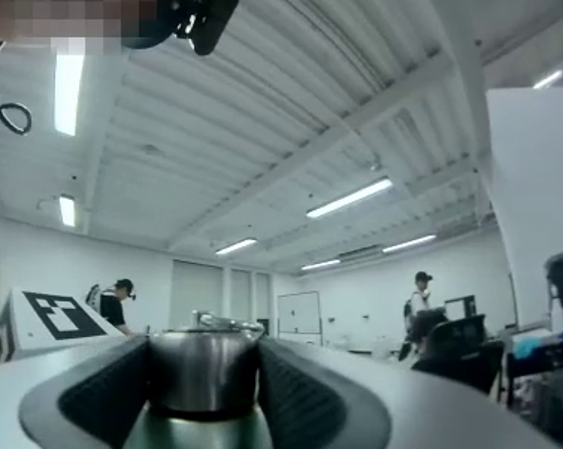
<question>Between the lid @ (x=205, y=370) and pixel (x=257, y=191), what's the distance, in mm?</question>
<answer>2765</answer>
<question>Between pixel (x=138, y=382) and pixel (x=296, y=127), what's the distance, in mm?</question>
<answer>2314</answer>
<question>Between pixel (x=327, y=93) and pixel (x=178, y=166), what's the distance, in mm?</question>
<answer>1751</answer>
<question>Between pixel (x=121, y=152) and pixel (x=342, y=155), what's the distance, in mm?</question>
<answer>2455</answer>
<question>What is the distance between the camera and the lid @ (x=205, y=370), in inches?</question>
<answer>3.1</answer>
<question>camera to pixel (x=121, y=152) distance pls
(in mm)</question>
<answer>1987</answer>
